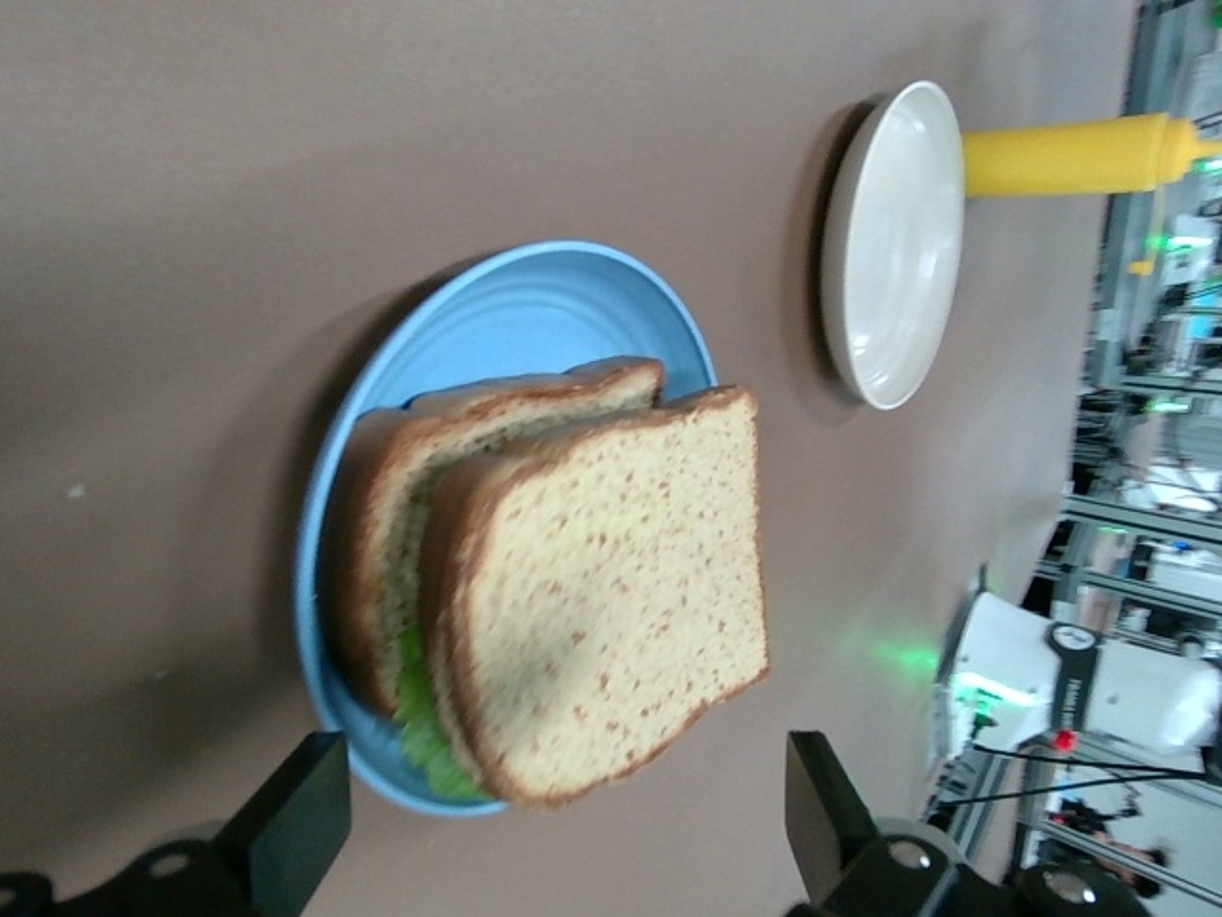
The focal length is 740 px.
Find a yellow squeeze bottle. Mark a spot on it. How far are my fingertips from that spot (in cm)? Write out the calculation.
Where the fingertips would meet: at (570, 746), depth ≈ 16.4 cm
Yellow squeeze bottle: at (1138, 151), depth ≈ 47.4 cm
Ahead = object depth − fingertip depth = 47.4 − 16.4 = 31.0 cm
Right of the fingertips ≈ 34.8 cm
Down from the fingertips ≈ -26.6 cm
Total distance = √(ahead² + right² + down²) = √(31.0² + 34.8² + (-26.6)²) = 53.7 cm
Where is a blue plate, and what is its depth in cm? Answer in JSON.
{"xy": [548, 306], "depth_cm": 26.5}
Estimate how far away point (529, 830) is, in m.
0.322
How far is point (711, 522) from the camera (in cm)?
26.3
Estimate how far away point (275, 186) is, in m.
0.191
